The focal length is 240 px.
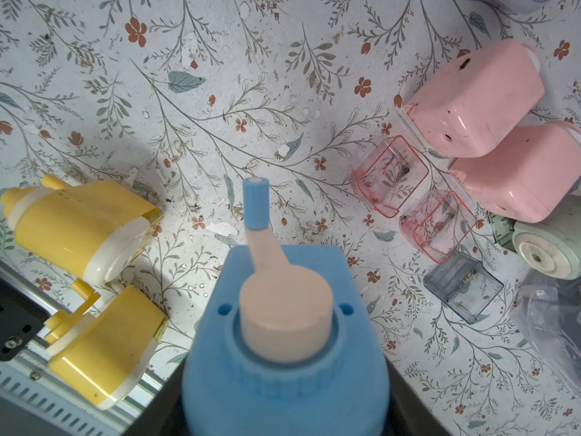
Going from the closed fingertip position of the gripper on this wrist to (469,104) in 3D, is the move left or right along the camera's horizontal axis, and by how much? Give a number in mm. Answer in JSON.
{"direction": "right", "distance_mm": 128}

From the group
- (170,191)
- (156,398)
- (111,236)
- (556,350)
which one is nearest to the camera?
(156,398)

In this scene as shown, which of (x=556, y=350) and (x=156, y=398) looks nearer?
(x=156, y=398)

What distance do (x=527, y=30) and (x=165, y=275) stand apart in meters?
0.438

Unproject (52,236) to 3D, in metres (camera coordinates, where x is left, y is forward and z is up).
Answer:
(0.157, 0.161, -0.011)

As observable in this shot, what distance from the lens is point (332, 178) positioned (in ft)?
0.845

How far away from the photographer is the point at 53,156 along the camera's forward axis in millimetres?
224

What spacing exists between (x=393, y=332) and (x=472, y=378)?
0.160m

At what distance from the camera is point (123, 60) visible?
21.0cm

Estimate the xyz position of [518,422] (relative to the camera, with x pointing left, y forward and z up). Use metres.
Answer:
(-0.373, 0.399, -0.312)

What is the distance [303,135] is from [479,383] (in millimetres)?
427

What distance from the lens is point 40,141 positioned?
220 millimetres

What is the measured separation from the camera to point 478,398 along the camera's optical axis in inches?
14.69

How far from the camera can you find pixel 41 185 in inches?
9.04

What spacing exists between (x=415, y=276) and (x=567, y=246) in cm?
13.3

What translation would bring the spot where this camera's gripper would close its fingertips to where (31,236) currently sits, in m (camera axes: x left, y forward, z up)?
(0.170, 0.064, 0.038)

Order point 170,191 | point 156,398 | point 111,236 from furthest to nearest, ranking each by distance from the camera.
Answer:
point 170,191
point 111,236
point 156,398

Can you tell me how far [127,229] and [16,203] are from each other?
6.4 cm

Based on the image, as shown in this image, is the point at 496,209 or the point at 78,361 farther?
the point at 496,209

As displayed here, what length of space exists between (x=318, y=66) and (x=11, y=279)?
36.8 cm

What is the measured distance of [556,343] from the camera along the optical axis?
10.70 inches

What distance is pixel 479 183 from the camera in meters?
0.221

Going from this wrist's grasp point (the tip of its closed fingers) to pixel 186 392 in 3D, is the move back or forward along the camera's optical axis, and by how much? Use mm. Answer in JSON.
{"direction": "back", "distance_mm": 37}

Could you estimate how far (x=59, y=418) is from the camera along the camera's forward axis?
300mm

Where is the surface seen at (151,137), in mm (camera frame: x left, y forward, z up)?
(131, 229, 71)

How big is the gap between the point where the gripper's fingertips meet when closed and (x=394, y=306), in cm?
25.8

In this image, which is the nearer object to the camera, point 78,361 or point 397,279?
point 78,361
